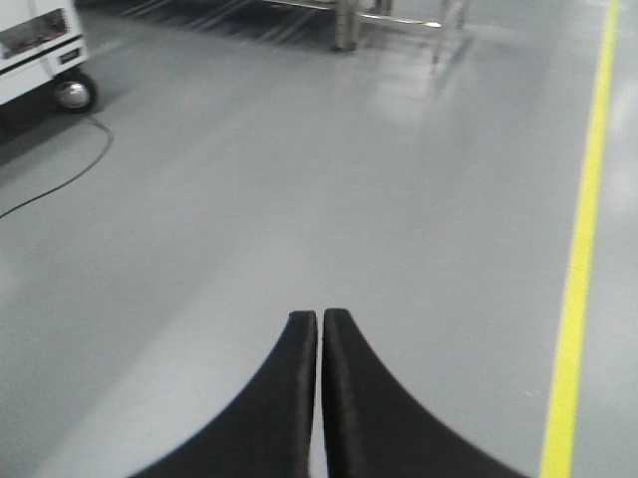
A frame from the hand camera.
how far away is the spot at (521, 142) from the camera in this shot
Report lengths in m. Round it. 2.0 meters
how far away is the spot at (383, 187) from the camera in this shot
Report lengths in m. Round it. 1.5 meters
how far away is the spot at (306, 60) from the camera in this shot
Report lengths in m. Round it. 2.7 meters
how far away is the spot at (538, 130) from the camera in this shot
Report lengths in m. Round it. 2.1 meters
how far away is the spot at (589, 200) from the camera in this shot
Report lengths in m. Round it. 1.7 meters
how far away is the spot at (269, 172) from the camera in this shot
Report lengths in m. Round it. 1.6 meters
